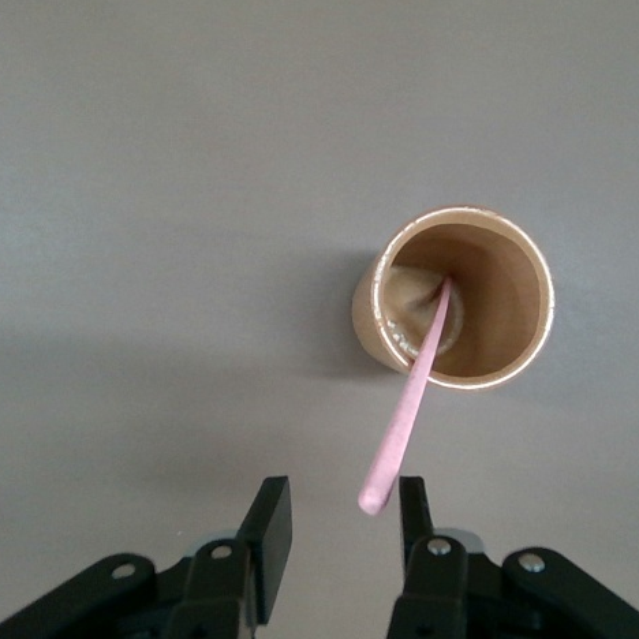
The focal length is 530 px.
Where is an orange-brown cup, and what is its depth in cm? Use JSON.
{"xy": [501, 307], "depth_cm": 26.1}
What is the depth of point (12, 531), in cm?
31.9
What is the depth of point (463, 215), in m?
0.21
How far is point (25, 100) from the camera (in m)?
0.33
